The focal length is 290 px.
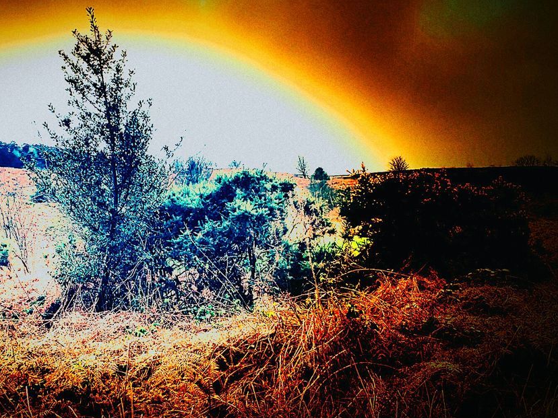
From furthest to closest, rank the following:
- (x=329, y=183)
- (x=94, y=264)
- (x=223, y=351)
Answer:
(x=329, y=183)
(x=94, y=264)
(x=223, y=351)

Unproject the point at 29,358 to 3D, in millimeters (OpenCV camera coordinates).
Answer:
(-3086, 1858, 3068)

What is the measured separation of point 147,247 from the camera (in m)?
6.79

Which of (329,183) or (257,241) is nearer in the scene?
(257,241)

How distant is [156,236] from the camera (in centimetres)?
686

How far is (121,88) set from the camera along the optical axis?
20.8 feet

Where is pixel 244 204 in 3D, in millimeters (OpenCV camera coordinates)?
(-874, -104, 6775)

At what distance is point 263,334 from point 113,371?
1706 millimetres

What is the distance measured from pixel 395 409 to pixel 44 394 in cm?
324

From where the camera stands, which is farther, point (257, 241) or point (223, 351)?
point (257, 241)

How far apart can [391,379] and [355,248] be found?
4.52m

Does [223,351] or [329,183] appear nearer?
[223,351]

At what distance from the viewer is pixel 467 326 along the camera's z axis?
344cm

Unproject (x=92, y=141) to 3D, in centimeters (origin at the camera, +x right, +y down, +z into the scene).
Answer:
(-455, -163, 633)

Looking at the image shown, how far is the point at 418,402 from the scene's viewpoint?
99.4 inches

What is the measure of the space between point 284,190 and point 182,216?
2.61 meters

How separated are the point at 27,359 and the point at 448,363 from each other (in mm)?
4516

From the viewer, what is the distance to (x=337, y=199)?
8034 mm

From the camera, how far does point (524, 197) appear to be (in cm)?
675

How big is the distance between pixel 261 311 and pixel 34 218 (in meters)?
16.8

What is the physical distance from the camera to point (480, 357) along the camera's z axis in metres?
2.92

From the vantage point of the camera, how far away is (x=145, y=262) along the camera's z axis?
6.56m

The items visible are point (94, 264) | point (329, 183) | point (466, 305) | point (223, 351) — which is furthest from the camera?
point (329, 183)
